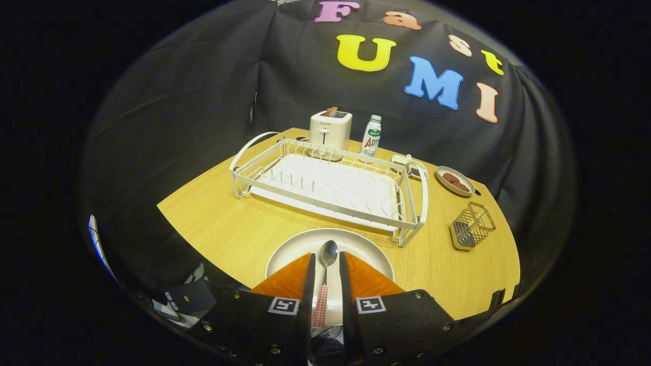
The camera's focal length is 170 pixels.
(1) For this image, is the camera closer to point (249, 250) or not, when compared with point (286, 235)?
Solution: Yes.
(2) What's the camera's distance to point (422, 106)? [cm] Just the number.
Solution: 68.6
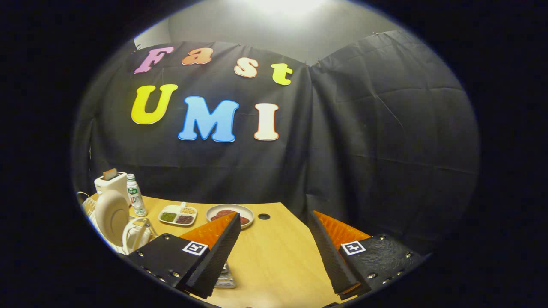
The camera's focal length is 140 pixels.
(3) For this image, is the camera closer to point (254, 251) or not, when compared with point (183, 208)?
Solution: Yes.
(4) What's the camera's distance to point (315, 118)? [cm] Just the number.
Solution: 98.0
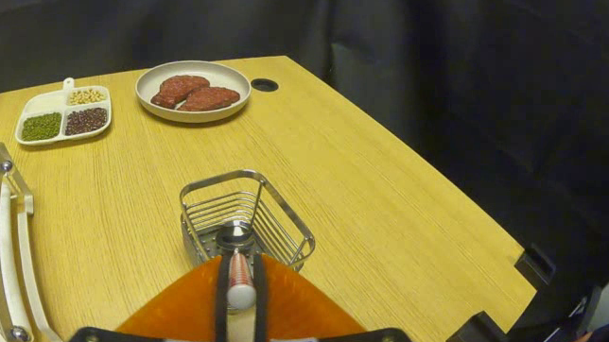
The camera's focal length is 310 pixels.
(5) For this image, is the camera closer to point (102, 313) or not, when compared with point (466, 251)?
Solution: Yes.
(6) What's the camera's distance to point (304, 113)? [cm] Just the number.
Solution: 51.9
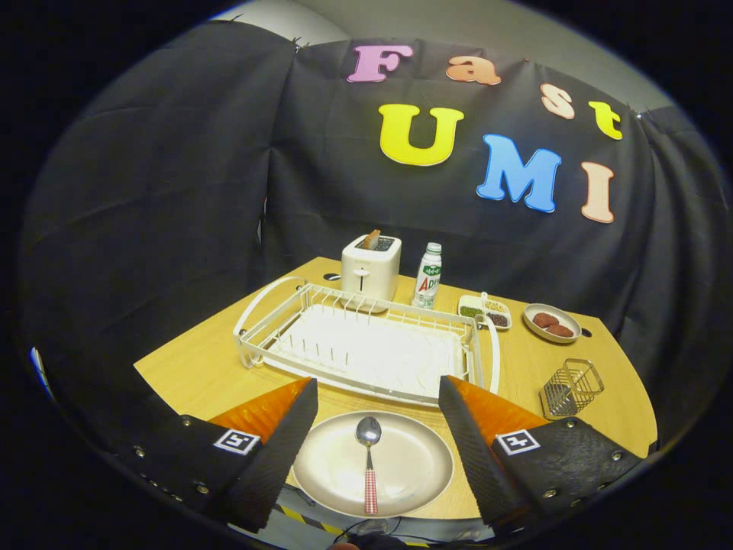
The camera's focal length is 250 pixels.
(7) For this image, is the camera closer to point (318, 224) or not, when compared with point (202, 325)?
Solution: No.
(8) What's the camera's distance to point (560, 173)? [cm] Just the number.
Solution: 66.5
